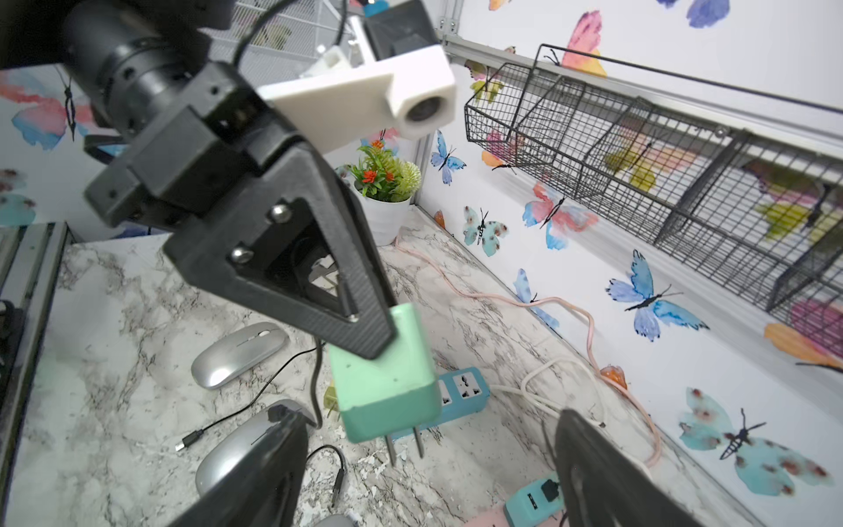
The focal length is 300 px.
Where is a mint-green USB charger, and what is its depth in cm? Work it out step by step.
Position in the image: (388, 379)
Edge pixels: (335, 387), (433, 361)
Apparent size = √((433 - 335)² + (387 - 361)²) = 101 px
True size ≈ 3.9 cm
Distance = focal length · true size / apparent size = 300 · 3.9 / 101 = 11.6 cm
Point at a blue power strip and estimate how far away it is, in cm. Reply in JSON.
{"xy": [460, 393], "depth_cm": 40.7}
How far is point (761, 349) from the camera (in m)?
0.40
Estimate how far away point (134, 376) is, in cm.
35.7
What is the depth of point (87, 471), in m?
0.28
